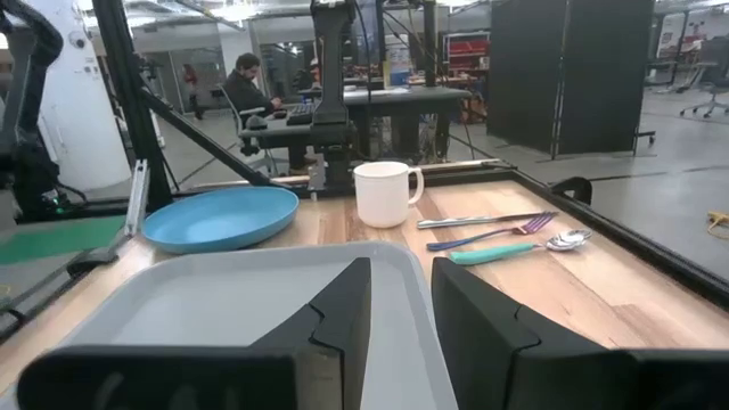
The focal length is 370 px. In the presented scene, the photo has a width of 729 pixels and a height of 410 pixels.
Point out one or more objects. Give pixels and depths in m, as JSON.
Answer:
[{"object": "mug", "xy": [386, 193], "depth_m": 0.573}]

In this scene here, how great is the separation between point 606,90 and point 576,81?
325 millimetres

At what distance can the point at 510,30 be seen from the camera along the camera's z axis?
4.259m

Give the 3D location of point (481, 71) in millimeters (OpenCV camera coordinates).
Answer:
(1498, -1772, 4778)

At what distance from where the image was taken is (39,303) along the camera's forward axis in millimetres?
447

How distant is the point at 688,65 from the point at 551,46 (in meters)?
2.403

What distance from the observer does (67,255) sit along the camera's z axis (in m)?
0.639

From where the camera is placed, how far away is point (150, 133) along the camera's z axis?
27.63 inches

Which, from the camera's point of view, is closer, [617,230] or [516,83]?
[617,230]

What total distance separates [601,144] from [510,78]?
50.35 inches

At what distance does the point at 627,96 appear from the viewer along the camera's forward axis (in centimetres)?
382.0

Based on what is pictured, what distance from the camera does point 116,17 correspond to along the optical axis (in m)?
0.625

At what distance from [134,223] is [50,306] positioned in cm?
23.1

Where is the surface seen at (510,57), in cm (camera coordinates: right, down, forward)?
(172.7, -178.9, 437.8)

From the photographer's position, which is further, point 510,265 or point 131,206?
point 131,206

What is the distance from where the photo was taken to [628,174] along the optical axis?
343.4 cm

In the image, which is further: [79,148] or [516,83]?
[516,83]

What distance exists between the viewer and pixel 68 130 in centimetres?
345.4
